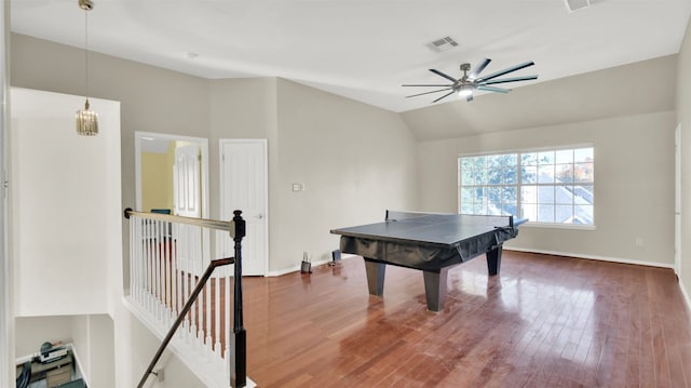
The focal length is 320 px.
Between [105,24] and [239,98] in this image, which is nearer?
[105,24]

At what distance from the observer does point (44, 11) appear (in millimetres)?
2912

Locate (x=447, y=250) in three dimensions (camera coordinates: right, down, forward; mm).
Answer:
(926, 510, 2928)

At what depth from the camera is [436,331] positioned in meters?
2.92

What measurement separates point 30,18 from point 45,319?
4396 millimetres

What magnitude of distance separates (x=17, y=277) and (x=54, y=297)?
1.43ft

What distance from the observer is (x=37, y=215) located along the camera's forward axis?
3742 mm

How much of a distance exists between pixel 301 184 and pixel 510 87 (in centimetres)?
392

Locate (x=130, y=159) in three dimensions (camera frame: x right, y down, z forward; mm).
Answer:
(-2645, -424, 3961)

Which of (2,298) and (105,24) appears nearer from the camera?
(2,298)

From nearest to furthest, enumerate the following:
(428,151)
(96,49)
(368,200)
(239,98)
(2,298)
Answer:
(2,298) < (96,49) < (239,98) < (368,200) < (428,151)

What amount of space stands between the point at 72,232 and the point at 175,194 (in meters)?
1.63

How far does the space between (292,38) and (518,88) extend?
162 inches

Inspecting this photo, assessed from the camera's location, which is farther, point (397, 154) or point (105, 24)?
point (397, 154)

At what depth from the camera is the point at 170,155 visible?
8.80 meters

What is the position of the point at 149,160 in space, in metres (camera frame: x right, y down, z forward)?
(-5.27, -0.90, 8.67)

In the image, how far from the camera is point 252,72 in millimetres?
4566

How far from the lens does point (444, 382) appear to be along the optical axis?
2.18 m

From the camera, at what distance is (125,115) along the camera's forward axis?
3955 mm

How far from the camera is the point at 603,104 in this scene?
17.3 feet

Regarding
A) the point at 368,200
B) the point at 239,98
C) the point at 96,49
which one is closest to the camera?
the point at 96,49

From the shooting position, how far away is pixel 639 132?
5.22 meters

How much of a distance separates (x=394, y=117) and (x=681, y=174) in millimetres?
4646
